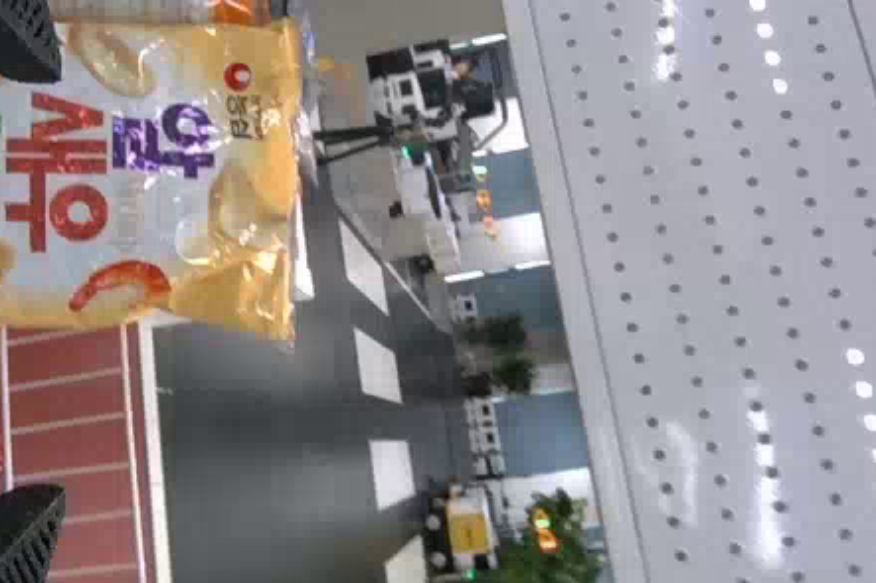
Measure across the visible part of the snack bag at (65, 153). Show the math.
Real span ≈ 15.9 cm
Edge pixels: (59, 326), (70, 24)
Span in the image = √((70 − 59)² + (326 − 24)²) = 302 px
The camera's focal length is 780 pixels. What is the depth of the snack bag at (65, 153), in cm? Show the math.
Depth = focal length × real span ÷ span in the image = 780 × 15.9 ÷ 302 = 41.1 cm
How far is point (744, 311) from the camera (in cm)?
38.1
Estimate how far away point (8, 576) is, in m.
0.13
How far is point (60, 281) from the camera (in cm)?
38.9
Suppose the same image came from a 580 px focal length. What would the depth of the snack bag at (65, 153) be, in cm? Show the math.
Depth = focal length × real span ÷ span in the image = 580 × 15.9 ÷ 302 = 30.5 cm
